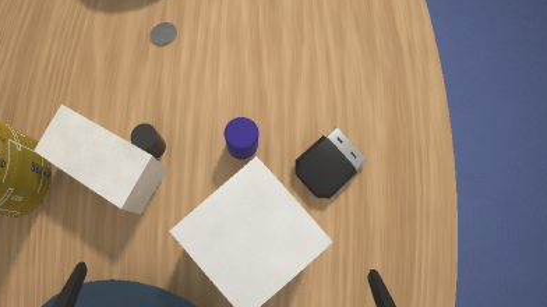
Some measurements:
> To center the gripper on the plug seen at (x=328, y=163), go left or right?
[A] left
[B] right
B
> What forward advance puts the fingertips level with the cube seen at (x=250, y=237)?
[A] 0.9 inches
[B] 3.9 inches
[C] 1.8 inches
C
> The distance from the gripper fingertips to the block seen at (x=101, y=159) is what?
[A] 2.7 inches
[B] 5.0 inches
B
> Which is nearer the gripper, the cylinder seen at (x=242, y=137) or the spot at pixel (x=236, y=288)?
[A] the cylinder seen at (x=242, y=137)
[B] the spot at pixel (x=236, y=288)
B
> Give the horizontal offset in the image from the fingertips to the cube seen at (x=250, y=237).
0.4 inches to the right
